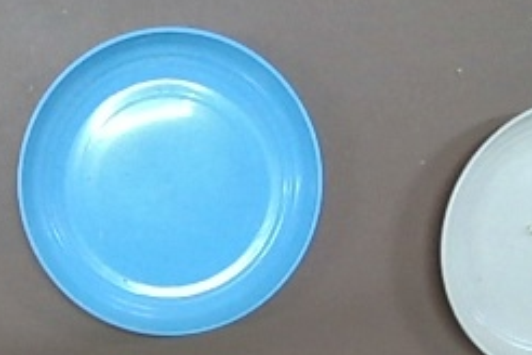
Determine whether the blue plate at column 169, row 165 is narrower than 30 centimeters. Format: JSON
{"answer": true}
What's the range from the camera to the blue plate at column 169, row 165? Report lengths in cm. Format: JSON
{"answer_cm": 55.6}
